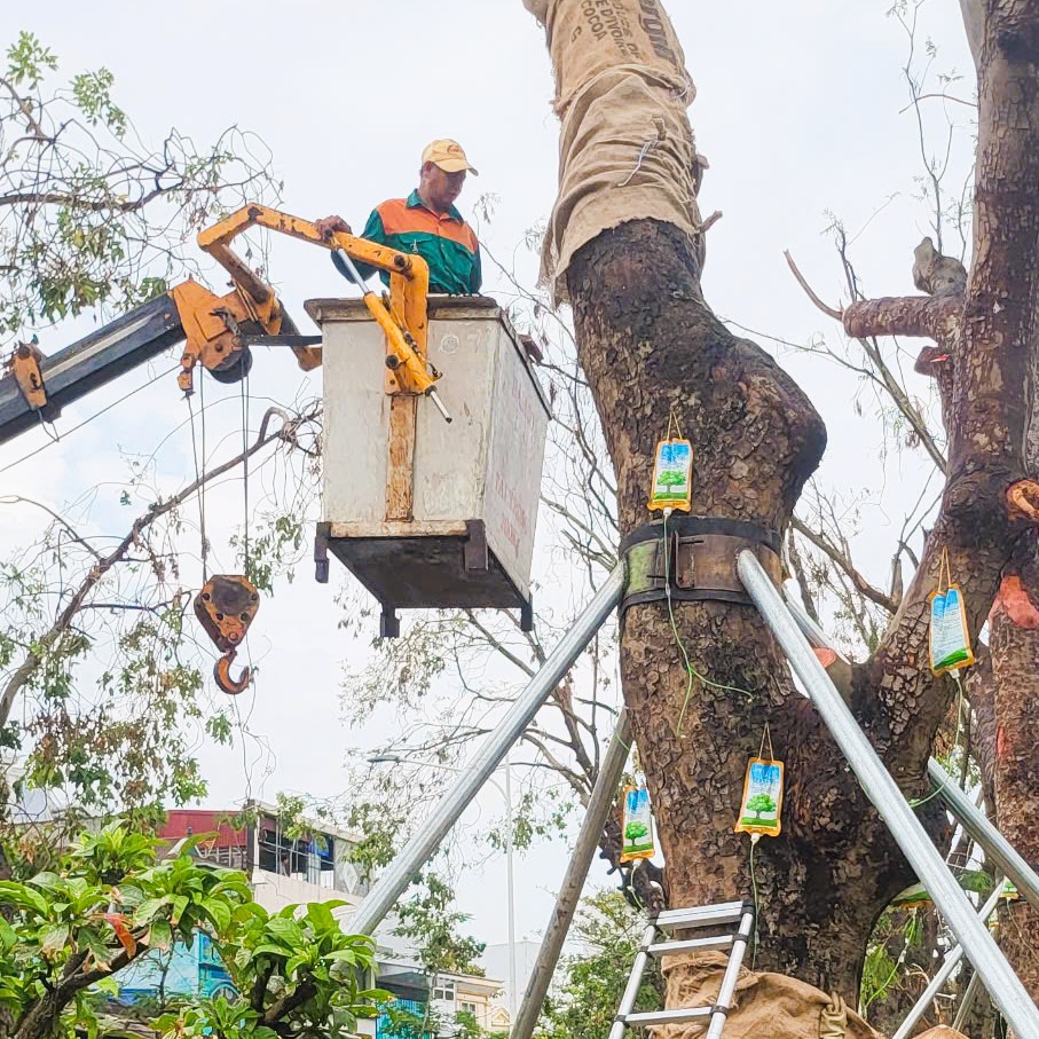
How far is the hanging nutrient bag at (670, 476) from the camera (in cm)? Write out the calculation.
Opposite edges: (669, 439), (668, 512)
Actual size ≈ 24.0 cm
Size in pixels = √((669 − 668)² + (512 − 439)²) = 73 px
Focal length ≈ 1770 px
Distance from the camera = focal length × actual size / size in pixels = 1770 × 24.0 / 73 = 581.9 cm
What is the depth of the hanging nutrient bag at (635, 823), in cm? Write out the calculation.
Opposite edges: (640, 783), (635, 863)
Actual size ≈ 28.5 cm
Size in pixels = √((640 − 635)² + (863 − 783)²) = 80 px
Distance from the camera = focal length × actual size / size in pixels = 1770 × 28.5 / 80 = 630.6 cm
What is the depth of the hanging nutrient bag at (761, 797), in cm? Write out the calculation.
Opposite edges: (766, 759), (756, 836)
Actual size ≈ 24.3 cm
Size in pixels = √((766 − 756)² + (836 − 759)²) = 78 px
Distance from the camera = focal length × actual size / size in pixels = 1770 × 24.3 / 78 = 551.4 cm
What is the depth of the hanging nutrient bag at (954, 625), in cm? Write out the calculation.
Opposite edges: (938, 591), (955, 672)
Actual size ≈ 24.6 cm
Size in pixels = √((955 − 938)² + (672 − 591)²) = 83 px
Distance from the camera = focal length × actual size / size in pixels = 1770 × 24.6 / 83 = 524.6 cm
